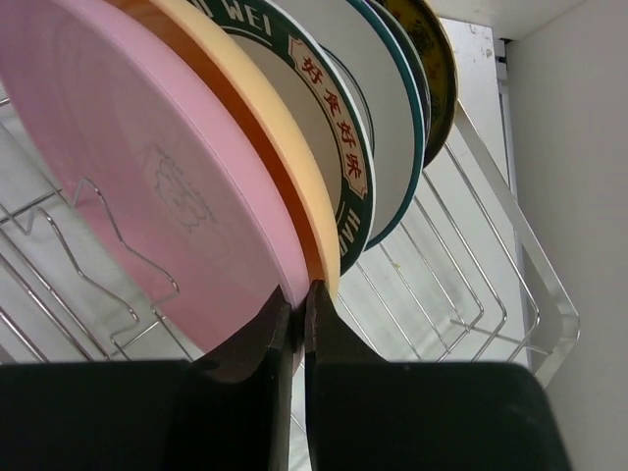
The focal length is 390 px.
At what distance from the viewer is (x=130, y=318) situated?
11.17 inches

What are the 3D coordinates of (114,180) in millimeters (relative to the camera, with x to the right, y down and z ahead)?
(-98, -28, 188)

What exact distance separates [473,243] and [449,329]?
9.6 cm

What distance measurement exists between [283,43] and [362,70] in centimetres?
4.3

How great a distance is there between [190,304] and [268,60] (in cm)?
12.9

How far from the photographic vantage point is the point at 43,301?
264mm

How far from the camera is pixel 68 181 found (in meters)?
0.201

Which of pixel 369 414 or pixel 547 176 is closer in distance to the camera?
pixel 369 414

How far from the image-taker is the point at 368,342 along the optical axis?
1.188 ft

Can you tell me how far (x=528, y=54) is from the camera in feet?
1.550

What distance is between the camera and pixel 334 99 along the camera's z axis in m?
0.163

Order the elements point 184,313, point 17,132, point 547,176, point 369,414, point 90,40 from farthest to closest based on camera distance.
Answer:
point 547,176
point 17,132
point 184,313
point 90,40
point 369,414

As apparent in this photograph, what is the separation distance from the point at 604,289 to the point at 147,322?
1.485 ft

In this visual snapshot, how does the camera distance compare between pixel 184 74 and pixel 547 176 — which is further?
pixel 547 176

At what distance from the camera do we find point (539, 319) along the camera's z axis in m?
0.470

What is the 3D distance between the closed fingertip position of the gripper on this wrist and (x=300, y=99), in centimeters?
8.5

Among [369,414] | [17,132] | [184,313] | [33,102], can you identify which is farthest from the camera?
[17,132]

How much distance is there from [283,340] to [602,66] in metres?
0.482

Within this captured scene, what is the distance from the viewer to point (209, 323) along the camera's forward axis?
0.204m

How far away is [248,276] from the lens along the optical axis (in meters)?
0.166

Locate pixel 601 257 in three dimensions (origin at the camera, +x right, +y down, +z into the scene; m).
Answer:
(0.308, 0.021, 0.413)

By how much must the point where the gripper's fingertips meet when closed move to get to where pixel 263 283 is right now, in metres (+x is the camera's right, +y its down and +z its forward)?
(-0.016, -0.001, 0.010)

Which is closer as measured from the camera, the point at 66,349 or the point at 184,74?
the point at 184,74

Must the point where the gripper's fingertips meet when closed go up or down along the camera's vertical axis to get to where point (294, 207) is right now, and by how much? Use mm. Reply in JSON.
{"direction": "up", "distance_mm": 29}

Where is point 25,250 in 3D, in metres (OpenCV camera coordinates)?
(-0.198, 0.008, 0.261)

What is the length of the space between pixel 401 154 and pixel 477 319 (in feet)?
0.940

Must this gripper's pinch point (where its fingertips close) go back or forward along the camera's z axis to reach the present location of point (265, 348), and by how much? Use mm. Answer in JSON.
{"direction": "back", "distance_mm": 67}
